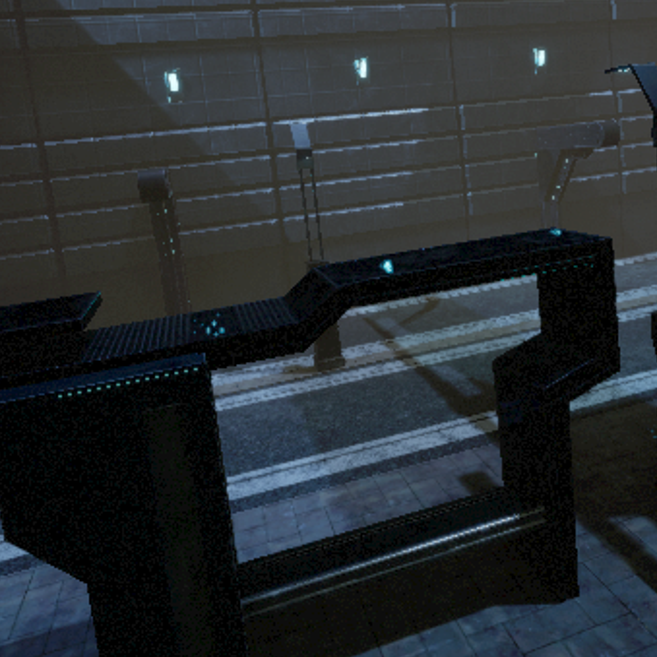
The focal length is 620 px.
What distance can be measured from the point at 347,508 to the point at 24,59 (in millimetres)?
14202

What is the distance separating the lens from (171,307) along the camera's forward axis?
58.9 feet

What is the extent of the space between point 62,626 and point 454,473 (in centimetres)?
523

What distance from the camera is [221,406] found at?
44.5 feet

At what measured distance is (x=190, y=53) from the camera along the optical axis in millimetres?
16682

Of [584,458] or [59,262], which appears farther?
[59,262]

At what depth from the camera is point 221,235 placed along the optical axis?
59.1 ft

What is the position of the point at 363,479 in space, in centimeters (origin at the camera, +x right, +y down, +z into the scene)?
(58, 218, 997)

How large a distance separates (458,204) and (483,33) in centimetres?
557

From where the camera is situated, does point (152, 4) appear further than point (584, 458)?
Yes

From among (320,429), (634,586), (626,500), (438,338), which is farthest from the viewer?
(438,338)

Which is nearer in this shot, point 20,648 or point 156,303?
point 20,648

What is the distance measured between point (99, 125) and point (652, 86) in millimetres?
14419

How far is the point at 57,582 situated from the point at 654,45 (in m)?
22.4

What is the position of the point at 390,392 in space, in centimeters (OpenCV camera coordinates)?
(130, 119, 1293)

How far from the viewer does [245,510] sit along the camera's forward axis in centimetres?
970

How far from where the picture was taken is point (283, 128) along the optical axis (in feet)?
57.6

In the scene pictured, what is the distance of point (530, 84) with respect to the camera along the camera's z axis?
1893 centimetres

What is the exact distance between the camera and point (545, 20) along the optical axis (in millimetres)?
18249

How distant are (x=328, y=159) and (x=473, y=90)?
536cm

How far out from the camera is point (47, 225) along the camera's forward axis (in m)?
17.0

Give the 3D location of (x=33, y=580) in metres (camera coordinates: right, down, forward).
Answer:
(-3.64, 3.03, 8.99)

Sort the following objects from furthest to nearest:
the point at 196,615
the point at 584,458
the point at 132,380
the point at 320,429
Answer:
the point at 320,429 > the point at 584,458 > the point at 196,615 > the point at 132,380
